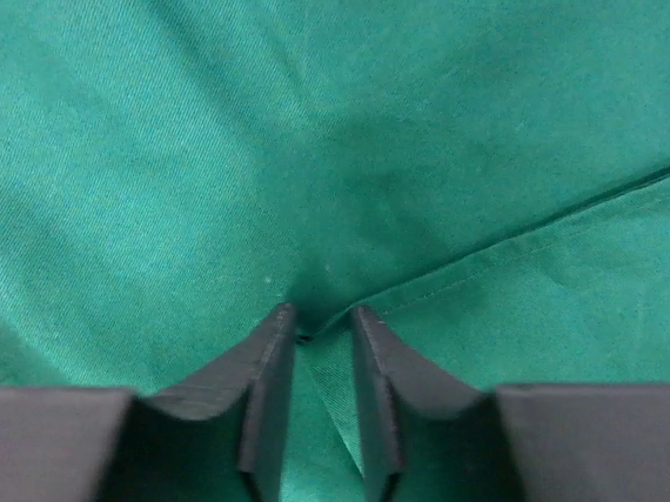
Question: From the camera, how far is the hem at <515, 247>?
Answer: 14.7 cm

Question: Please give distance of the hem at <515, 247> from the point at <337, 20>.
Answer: 8.6 cm

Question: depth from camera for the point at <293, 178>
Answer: 13.6 cm

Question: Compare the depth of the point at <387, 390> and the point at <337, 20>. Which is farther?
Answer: the point at <337, 20>

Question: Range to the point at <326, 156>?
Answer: 13.5 cm

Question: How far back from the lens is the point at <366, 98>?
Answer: 13.0 cm

